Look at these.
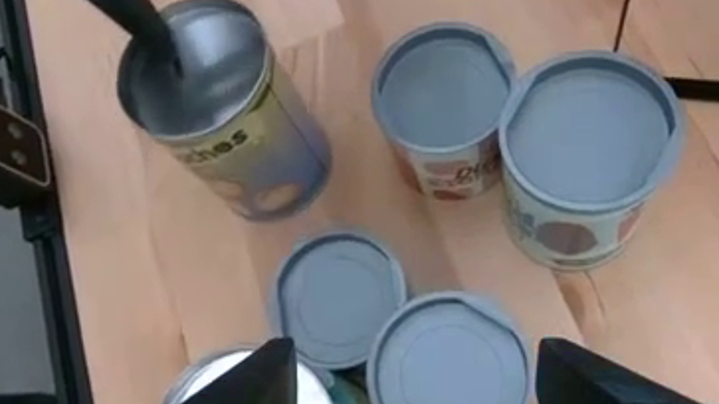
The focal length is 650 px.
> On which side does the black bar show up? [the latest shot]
Left
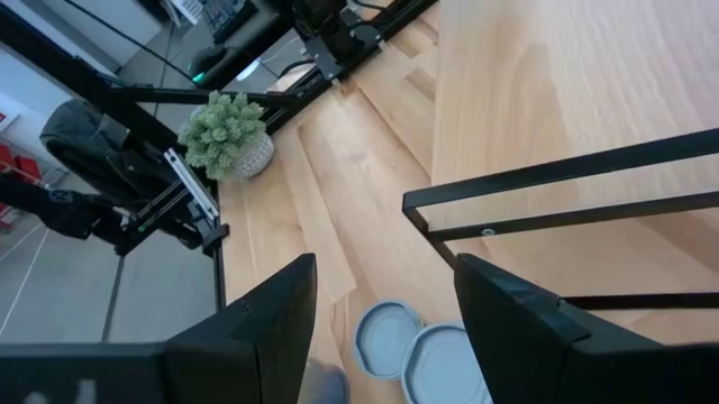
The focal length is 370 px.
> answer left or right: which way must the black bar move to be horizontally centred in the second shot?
Left
